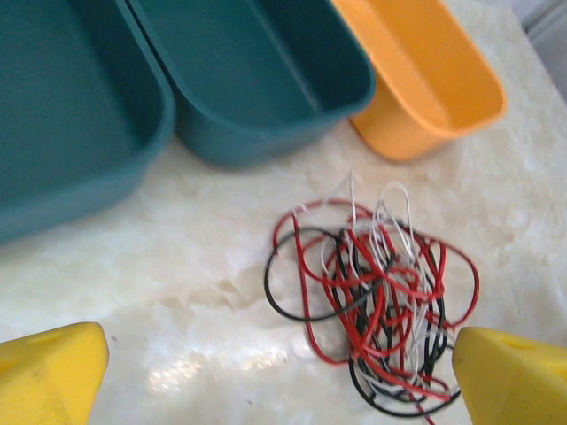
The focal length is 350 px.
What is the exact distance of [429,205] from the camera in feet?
1.108

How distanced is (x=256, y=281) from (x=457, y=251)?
0.203 m

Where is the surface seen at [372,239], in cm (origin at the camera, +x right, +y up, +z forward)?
(7.0, -1.8, 25.7)

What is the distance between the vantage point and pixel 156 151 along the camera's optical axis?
176 mm

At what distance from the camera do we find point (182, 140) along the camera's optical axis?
0.245 metres

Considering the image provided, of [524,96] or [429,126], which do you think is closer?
[429,126]

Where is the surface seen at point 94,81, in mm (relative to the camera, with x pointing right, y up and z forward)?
(-130, 95, 244)

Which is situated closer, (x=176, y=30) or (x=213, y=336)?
(x=213, y=336)

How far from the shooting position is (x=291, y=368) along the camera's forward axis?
0.226 m

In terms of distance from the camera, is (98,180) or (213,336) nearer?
(98,180)

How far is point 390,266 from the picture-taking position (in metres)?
0.239

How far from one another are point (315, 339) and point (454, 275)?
15.6cm

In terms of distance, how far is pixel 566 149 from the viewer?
0.498 meters

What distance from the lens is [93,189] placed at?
161 millimetres

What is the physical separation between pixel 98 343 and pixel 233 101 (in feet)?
0.776

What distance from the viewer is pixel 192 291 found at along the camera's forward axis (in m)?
0.221

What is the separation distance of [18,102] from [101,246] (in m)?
0.109

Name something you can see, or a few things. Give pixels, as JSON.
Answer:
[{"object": "cables", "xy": [372, 297]}]
